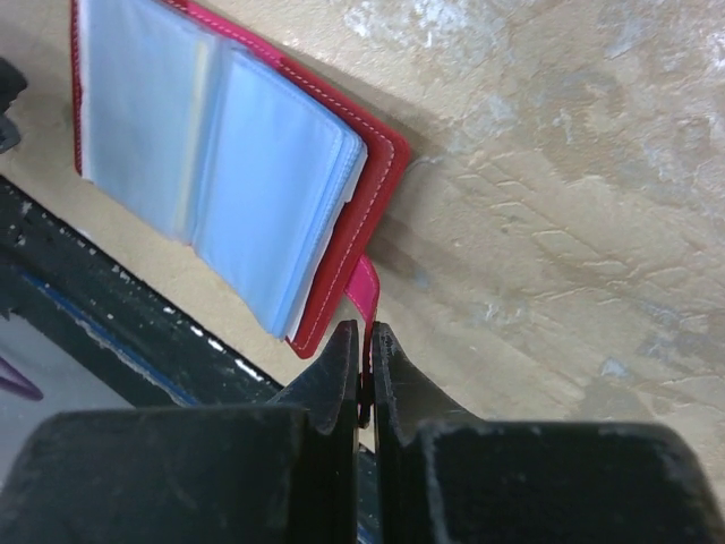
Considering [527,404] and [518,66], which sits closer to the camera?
[518,66]

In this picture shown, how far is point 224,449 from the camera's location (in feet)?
0.106

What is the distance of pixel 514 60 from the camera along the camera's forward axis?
0.416 ft

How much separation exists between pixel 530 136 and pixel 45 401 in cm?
43.1

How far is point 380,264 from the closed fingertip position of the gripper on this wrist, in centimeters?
3.8

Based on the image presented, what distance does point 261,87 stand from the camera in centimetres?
14.9

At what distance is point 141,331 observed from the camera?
268 mm

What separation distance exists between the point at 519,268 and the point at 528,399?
0.192 ft

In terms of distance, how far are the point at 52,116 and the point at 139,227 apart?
6.7 cm

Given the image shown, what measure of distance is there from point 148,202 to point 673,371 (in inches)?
8.75

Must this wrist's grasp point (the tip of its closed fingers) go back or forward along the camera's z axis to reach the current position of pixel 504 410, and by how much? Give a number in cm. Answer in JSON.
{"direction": "forward", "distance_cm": 3.6}

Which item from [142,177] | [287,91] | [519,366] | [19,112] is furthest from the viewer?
[19,112]

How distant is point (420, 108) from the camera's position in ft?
0.472

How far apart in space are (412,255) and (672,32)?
100mm

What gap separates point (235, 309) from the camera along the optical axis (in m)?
0.229

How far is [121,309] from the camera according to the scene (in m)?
0.267

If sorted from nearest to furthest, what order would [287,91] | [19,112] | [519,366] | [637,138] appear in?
[637,138] → [287,91] → [519,366] → [19,112]

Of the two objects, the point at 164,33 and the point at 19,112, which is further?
the point at 19,112

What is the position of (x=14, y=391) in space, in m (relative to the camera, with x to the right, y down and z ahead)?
(-0.320, 0.101, 0.394)

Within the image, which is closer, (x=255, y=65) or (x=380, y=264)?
(x=255, y=65)

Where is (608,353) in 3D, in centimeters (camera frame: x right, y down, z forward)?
(8.3, 2.6, 15.5)

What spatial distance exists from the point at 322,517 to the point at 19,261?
32.7 cm

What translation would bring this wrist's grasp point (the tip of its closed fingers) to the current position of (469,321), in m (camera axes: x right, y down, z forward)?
(0.039, -0.001, 0.024)

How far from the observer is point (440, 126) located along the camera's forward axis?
0.144m

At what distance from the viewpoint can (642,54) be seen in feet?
0.374

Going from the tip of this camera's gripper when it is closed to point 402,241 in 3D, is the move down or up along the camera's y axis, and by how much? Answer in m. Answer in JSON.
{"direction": "up", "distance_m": 0.032}

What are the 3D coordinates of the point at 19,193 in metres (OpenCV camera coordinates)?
(-0.208, -0.051, 0.261)
